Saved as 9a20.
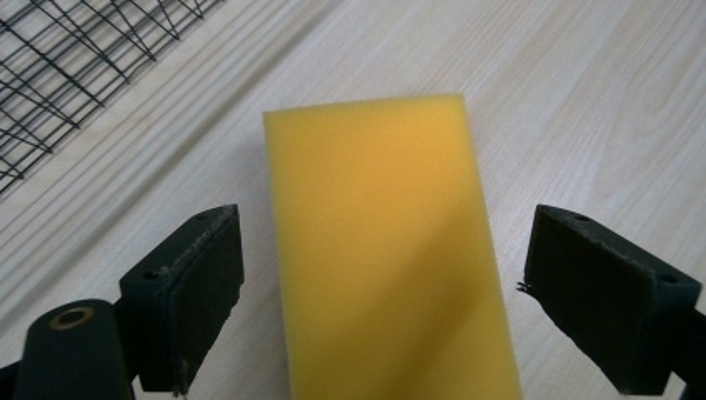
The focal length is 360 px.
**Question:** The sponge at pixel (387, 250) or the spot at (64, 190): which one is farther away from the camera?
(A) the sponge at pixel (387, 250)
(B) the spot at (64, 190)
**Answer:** (B) the spot at (64, 190)

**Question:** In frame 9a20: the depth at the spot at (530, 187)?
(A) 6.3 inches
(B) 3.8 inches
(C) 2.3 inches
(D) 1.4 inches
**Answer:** (A) 6.3 inches

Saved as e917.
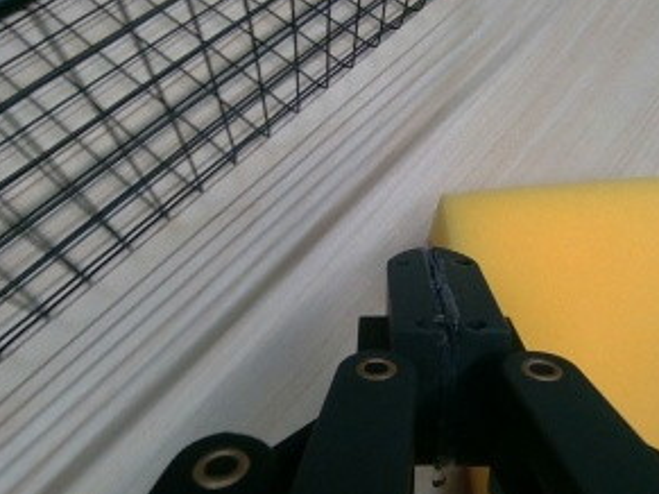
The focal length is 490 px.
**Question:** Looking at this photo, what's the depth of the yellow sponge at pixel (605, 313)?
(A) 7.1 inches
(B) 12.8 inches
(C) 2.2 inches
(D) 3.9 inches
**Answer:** (D) 3.9 inches

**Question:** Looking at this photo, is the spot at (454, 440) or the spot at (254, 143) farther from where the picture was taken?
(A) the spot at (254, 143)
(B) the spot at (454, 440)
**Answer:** (A) the spot at (254, 143)

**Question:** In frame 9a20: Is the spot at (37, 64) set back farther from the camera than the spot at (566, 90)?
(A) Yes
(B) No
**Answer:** (B) No

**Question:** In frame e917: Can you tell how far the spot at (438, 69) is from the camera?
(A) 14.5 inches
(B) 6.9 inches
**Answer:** (B) 6.9 inches

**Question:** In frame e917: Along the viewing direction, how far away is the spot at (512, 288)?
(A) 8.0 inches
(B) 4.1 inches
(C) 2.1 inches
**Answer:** (B) 4.1 inches

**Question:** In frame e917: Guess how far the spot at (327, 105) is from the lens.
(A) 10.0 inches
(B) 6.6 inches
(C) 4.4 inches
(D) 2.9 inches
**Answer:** (B) 6.6 inches

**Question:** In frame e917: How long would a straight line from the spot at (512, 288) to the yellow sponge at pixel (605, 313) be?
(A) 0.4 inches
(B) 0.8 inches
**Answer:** (B) 0.8 inches

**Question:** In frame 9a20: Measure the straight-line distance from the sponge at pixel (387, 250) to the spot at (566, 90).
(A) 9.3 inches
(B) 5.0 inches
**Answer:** (B) 5.0 inches

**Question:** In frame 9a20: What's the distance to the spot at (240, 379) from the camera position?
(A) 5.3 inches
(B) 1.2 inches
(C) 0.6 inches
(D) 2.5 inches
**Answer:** (A) 5.3 inches

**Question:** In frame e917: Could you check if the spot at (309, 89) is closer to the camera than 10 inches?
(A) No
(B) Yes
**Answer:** (B) Yes

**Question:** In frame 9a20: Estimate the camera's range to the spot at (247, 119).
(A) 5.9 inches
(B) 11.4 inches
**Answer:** (A) 5.9 inches

